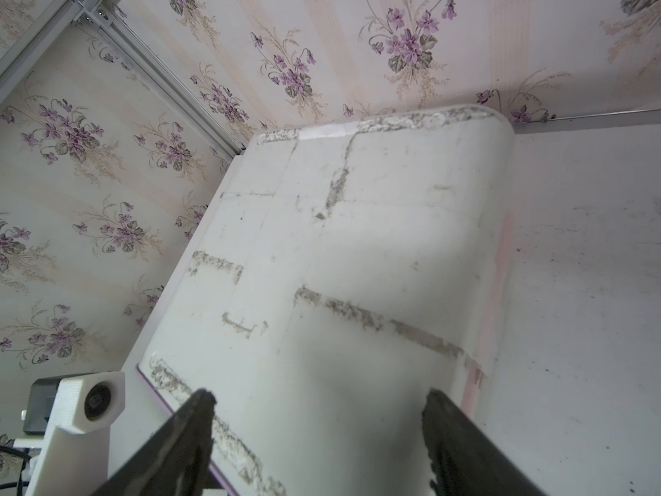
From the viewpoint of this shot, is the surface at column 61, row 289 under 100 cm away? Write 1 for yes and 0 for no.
1

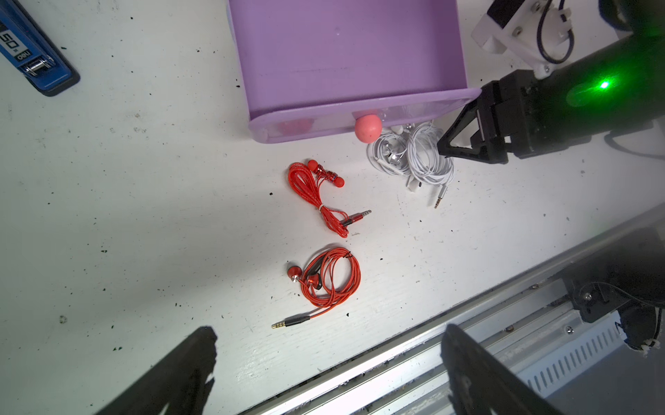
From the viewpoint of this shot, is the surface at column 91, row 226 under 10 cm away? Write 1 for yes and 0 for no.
0

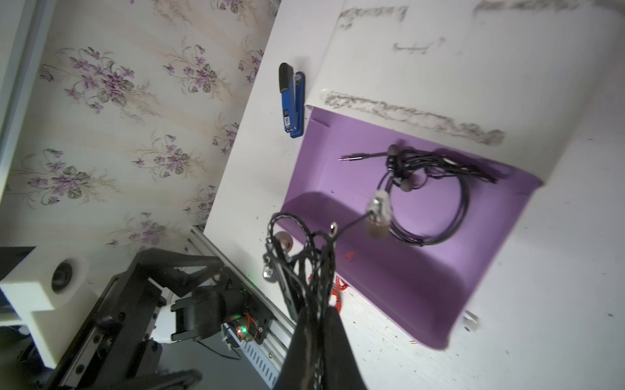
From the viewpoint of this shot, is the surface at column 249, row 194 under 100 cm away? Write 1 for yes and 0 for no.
1

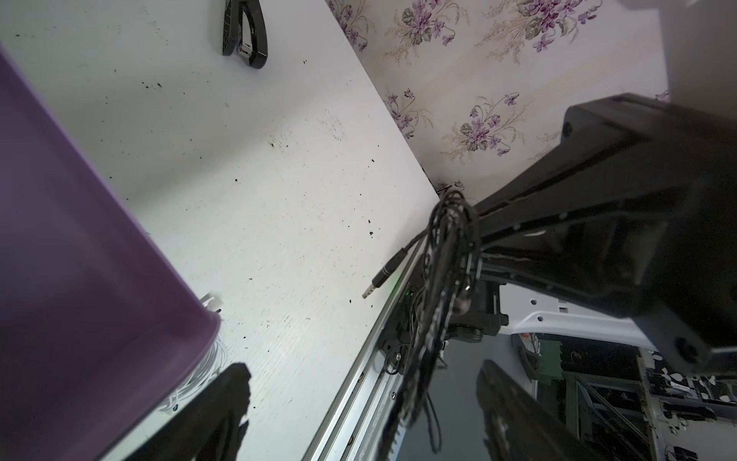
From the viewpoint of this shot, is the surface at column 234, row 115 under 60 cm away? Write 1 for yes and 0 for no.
1

